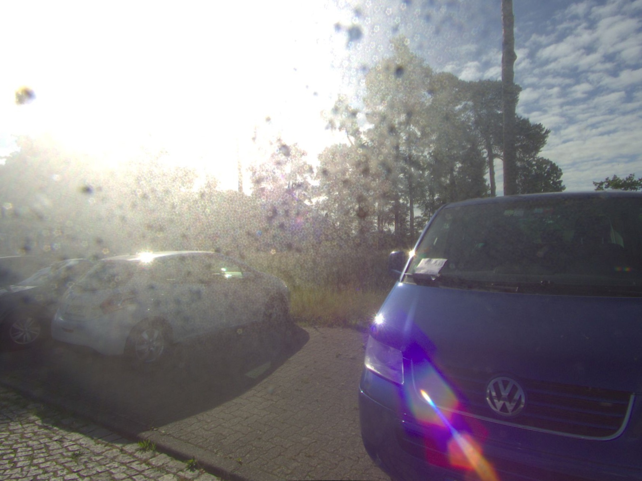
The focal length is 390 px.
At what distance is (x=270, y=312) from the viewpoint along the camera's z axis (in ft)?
23.8

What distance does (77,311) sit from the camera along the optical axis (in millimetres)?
5166

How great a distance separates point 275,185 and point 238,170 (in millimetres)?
32401

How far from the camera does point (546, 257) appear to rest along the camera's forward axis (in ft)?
16.4

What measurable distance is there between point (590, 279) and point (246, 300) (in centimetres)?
525

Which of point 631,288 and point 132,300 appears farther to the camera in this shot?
point 132,300

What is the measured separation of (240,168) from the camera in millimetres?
33119

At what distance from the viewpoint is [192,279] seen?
19.2 ft

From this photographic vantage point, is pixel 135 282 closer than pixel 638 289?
No

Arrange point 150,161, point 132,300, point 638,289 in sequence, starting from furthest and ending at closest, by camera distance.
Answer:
point 150,161 → point 132,300 → point 638,289

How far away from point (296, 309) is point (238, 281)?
194cm

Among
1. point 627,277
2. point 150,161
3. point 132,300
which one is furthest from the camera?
point 150,161

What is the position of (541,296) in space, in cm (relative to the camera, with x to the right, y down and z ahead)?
(121, 29, 214)

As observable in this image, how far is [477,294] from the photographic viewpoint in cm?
228

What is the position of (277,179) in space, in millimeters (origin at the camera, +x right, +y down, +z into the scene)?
(-6887, -9278, 62682)

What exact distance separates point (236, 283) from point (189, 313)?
1.03 m

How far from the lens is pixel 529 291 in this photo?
2.19 metres

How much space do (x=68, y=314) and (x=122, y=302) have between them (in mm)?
1088

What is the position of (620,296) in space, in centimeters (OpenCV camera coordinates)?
(157, 28, 203)

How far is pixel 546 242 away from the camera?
5.01 meters

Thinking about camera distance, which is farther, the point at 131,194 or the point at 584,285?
the point at 131,194

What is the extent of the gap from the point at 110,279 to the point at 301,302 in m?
3.90

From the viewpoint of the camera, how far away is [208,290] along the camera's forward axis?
6030 mm
